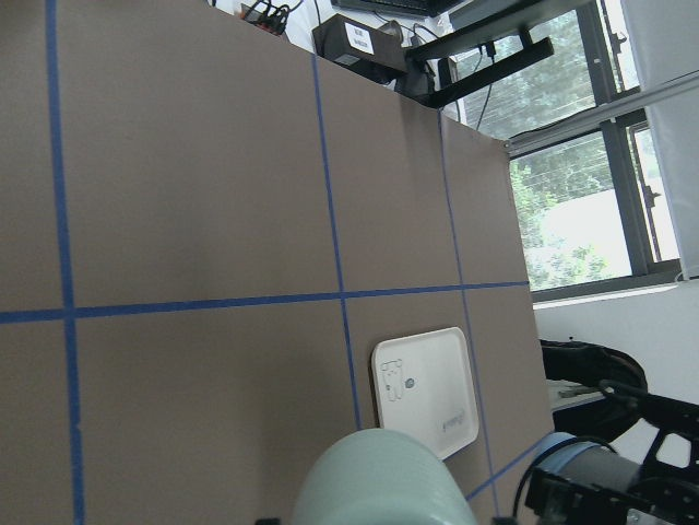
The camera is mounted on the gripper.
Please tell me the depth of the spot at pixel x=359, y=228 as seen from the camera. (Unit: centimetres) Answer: ~84.4 centimetres
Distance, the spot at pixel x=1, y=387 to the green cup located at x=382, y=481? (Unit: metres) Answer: ~0.408 metres
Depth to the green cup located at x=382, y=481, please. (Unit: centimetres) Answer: ~14.7 centimetres
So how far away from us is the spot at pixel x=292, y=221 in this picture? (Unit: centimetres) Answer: ~72.4 centimetres
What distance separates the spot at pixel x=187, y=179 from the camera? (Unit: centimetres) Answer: ~60.0 centimetres
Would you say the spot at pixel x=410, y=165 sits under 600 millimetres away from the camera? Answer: no
